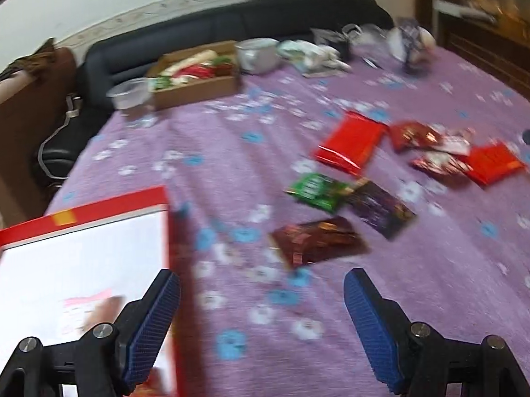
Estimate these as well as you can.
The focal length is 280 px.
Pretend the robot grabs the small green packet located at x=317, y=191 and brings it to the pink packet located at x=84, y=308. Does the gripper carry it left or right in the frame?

left

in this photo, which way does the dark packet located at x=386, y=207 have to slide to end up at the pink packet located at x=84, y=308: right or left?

left

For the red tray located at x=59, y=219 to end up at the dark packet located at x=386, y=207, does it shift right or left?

right

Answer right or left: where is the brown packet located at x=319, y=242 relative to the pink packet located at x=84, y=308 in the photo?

right

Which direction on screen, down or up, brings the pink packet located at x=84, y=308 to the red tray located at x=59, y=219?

up

